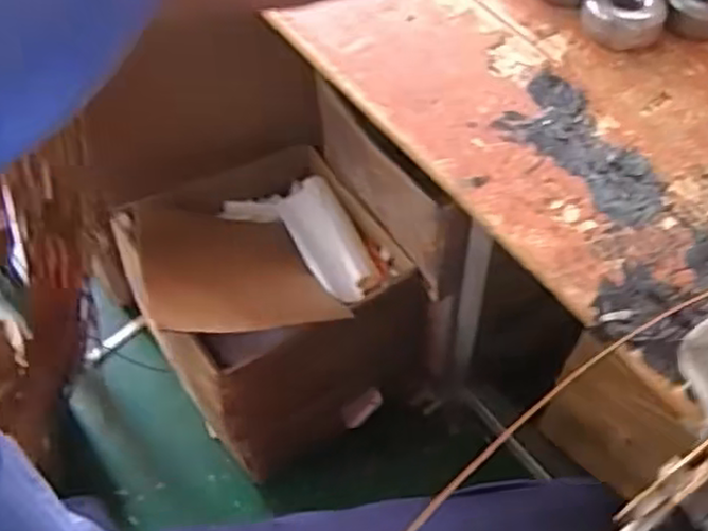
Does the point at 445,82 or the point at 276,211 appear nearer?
the point at 445,82

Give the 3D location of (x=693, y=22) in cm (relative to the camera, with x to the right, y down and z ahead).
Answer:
(31.3, -22.5, 67.8)

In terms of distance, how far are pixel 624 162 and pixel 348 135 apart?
1.554ft

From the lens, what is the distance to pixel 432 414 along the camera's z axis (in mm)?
1299

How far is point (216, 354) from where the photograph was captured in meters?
0.98

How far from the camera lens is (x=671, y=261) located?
0.53 m

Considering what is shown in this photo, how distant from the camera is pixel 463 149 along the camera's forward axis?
611 mm

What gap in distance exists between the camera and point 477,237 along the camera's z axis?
0.97 metres

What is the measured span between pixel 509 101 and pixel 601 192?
11.9cm

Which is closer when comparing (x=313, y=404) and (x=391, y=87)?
(x=391, y=87)

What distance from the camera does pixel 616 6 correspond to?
668mm

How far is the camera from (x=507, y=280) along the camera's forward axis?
124.9cm

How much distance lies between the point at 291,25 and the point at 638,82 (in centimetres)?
31.3

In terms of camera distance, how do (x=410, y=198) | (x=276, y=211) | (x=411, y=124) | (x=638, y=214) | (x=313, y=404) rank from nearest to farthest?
1. (x=638, y=214)
2. (x=411, y=124)
3. (x=410, y=198)
4. (x=313, y=404)
5. (x=276, y=211)

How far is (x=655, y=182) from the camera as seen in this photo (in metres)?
0.58

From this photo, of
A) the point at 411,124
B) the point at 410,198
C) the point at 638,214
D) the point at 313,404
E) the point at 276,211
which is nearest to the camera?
the point at 638,214

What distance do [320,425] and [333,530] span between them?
24.98 inches

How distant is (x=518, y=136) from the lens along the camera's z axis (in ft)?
2.03

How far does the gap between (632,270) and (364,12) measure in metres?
0.35

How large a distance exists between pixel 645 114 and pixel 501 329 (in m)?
0.70

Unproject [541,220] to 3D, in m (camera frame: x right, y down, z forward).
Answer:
(0.141, -0.034, 0.563)

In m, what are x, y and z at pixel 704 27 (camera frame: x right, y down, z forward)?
(0.324, -0.222, 0.678)
